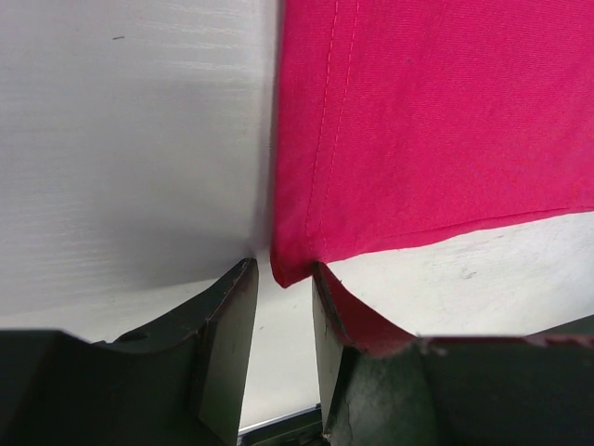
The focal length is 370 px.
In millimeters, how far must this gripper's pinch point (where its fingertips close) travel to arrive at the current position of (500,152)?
108

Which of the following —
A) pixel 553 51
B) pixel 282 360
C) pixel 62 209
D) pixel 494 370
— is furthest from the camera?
pixel 282 360

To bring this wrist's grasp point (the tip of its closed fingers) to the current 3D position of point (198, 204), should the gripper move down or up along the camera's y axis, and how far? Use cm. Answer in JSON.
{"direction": "up", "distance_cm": 2.4}

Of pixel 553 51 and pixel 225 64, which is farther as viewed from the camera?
pixel 553 51

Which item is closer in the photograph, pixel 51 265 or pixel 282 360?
pixel 51 265

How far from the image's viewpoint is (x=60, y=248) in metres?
0.113

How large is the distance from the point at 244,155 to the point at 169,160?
2.3 cm

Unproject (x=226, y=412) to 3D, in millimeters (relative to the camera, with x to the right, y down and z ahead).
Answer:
(-17, 47, 93)

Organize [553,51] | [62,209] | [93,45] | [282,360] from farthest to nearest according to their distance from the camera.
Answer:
[282,360], [553,51], [62,209], [93,45]

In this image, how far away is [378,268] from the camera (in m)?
0.189

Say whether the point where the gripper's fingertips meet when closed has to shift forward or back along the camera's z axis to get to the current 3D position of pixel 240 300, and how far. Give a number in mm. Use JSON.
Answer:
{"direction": "back", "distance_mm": 39}

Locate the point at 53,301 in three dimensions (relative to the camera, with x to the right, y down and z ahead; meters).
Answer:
(-0.084, 0.026, 0.125)

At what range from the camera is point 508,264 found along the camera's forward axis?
247mm

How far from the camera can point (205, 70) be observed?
0.307ft

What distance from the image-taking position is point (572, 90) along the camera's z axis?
0.149 m

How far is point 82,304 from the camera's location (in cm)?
13.1

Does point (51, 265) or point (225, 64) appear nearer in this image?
point (225, 64)

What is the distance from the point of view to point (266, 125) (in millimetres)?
111

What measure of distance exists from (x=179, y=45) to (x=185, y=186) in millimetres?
42

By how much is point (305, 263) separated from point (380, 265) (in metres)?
0.051

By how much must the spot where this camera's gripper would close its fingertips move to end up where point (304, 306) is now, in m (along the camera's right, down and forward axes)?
(0.010, 0.023, 0.037)

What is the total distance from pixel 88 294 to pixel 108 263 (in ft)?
0.054

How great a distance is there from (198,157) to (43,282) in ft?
0.221

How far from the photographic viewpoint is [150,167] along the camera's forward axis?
106 millimetres

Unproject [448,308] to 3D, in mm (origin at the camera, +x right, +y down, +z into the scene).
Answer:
(110, 58, 260)

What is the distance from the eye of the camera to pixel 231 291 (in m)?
0.106

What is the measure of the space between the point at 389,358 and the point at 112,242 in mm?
107
